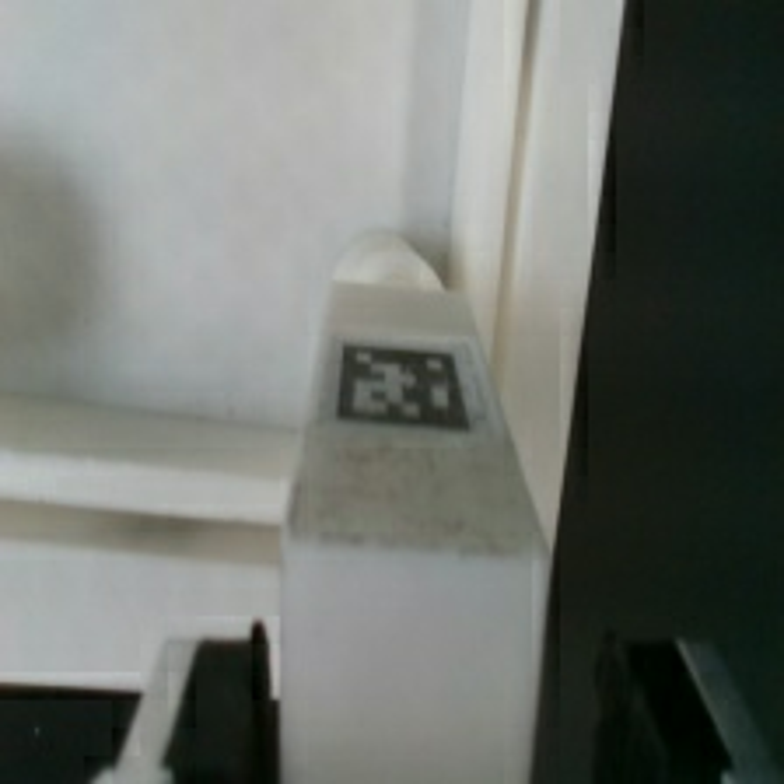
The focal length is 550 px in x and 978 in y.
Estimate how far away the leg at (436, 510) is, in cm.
6.7
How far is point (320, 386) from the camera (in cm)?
8.5
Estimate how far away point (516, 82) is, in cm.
13.3
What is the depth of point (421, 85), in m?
0.15
